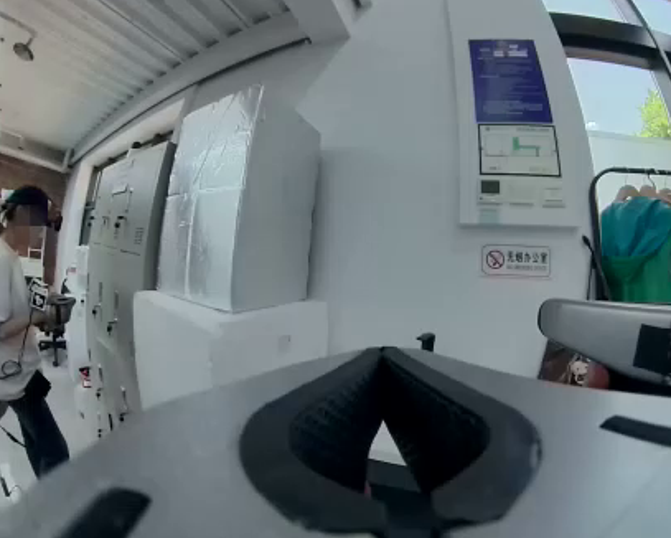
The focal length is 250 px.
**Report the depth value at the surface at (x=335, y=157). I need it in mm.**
It's 1009 millimetres away.

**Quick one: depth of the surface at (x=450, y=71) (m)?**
The camera is 0.79 metres from the surface at (x=450, y=71).

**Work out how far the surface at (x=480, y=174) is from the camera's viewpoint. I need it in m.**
Roughly 0.73 metres.

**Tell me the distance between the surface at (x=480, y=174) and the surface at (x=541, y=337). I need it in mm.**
I get 622 millimetres.

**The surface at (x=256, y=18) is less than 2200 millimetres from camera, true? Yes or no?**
yes

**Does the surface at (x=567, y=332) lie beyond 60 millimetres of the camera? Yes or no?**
yes

